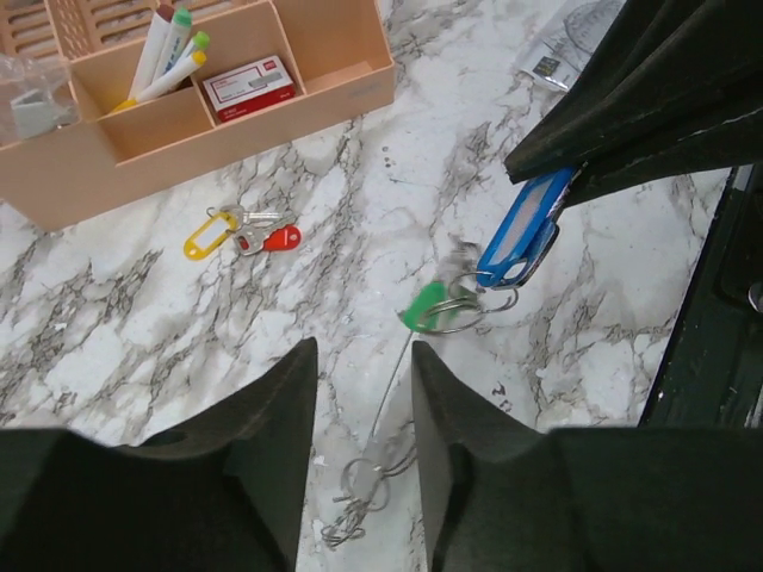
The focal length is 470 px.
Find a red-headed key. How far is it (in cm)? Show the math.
Pixel: (287, 237)
Endpoints: (265, 239), (301, 236)
Span in the image = sqrt((301 - 265)^2 + (239 - 236)^2) = 36 px
True span ≈ 2.9 cm
Depth = focal length * true span / span in the image = 470 * 2.9 / 36 = 37.9 cm
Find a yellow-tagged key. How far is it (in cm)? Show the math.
Pixel: (212, 232)
Endpoints: (188, 257), (230, 215)
Span in the image = sqrt((230 - 188)^2 + (257 - 215)^2) = 59 px
True span ≈ 4.8 cm
Depth = focal length * true span / span in the image = 470 * 4.8 / 59 = 38.2 cm
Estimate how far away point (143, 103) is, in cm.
35.9
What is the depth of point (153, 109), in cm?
36.3
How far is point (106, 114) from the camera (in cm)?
38.1
